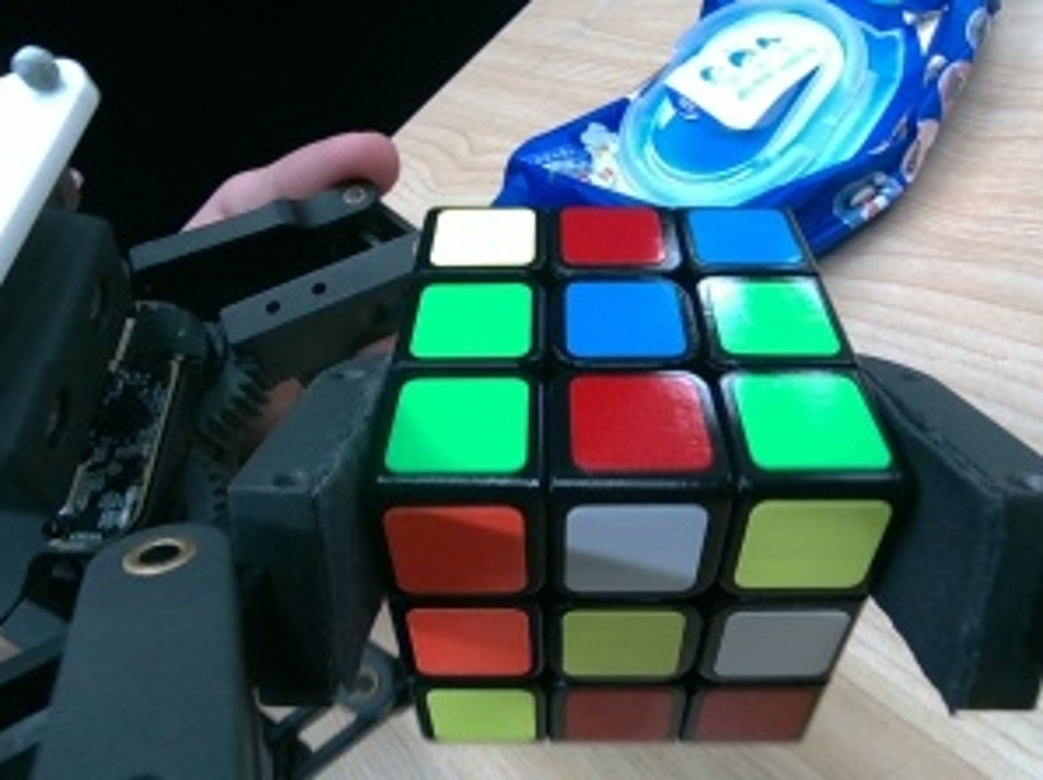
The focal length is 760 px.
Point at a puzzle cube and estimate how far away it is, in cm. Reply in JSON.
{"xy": [638, 466], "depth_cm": 7.9}
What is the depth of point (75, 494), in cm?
13.2
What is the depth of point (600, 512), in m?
0.08
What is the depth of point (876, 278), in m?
0.23
